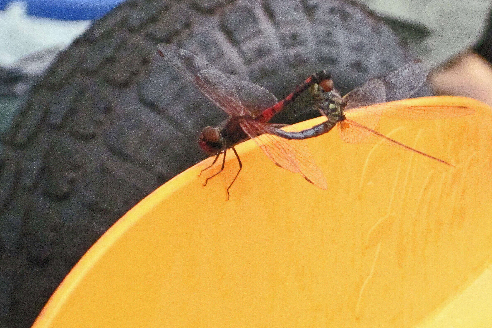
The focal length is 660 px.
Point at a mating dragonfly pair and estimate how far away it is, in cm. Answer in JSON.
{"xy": [323, 97], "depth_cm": 14.1}
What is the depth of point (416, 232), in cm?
17.6
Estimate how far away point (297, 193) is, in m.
0.15
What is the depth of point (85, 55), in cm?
15.2
